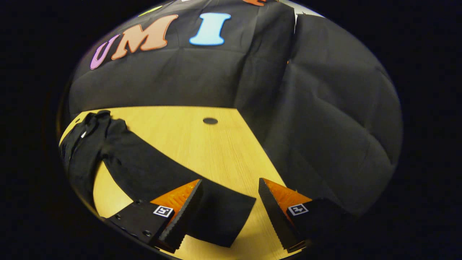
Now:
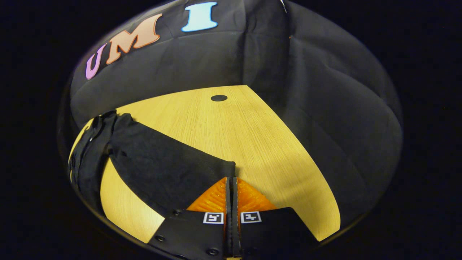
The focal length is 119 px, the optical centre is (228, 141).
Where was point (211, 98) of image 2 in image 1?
[203, 120]
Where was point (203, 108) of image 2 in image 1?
[195, 129]
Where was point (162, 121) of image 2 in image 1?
[156, 136]
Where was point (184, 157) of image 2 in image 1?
[178, 176]
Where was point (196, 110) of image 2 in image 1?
[188, 130]
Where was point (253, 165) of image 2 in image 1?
[237, 188]
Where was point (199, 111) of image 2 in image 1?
[191, 131]
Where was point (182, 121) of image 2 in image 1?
[175, 139]
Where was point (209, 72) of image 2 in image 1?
[205, 92]
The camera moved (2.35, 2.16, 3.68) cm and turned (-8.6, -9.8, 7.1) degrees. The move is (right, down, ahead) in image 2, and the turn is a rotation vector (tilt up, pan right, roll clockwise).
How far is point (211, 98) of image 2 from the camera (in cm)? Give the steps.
Same point in image 1: (203, 120)
Lens distortion: too large to triangulate
Estimated depth ≈ 39.2 cm
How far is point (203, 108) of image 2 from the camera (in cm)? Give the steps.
Same point in image 1: (195, 129)
Lens distortion: too large to triangulate
Estimated depth ≈ 33.5 cm
